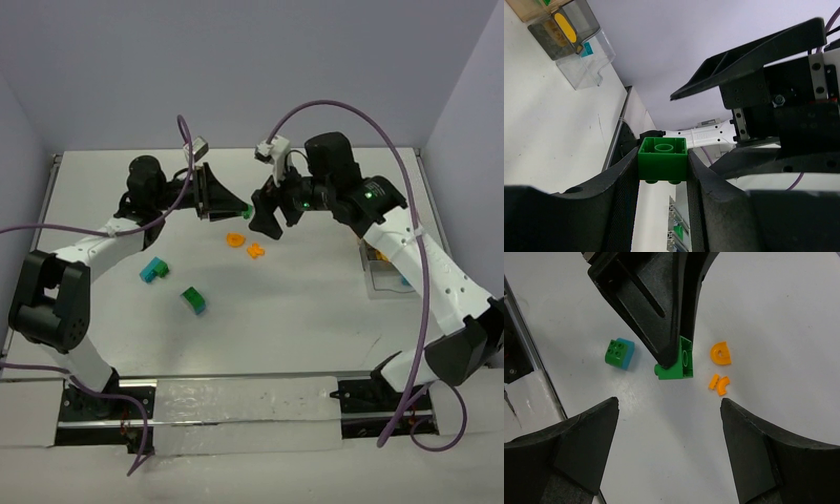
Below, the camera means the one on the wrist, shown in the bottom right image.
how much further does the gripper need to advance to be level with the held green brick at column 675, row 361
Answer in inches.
0.9 in

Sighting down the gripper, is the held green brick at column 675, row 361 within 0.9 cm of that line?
no

